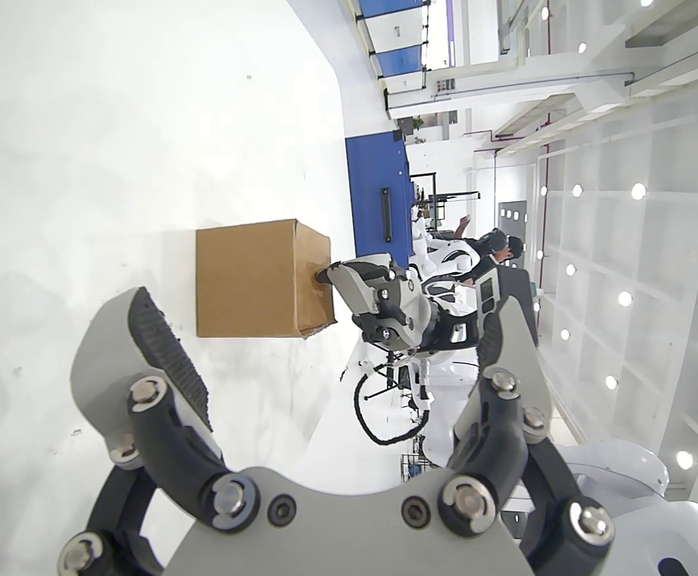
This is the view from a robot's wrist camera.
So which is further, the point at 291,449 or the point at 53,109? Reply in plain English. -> Of the point at 291,449 and the point at 53,109, the one sitting further away is the point at 291,449.
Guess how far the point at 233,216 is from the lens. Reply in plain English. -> From the lens, the point at 233,216 is about 27.8 centimeters away.
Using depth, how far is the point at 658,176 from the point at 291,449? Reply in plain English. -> The point at 658,176 and the point at 291,449 are 612.1 centimeters apart.
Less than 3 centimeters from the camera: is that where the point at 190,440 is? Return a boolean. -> False
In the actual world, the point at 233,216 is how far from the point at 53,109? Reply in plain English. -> The Euclidean distance from the point at 233,216 to the point at 53,109 measures 14.8 centimeters.
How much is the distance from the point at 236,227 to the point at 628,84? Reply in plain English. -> The 3D distance between the point at 236,227 and the point at 628,84 comes to 623.4 centimeters.
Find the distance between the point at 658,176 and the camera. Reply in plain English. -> Judging by eye, the point at 658,176 is 419.6 centimeters from the camera.
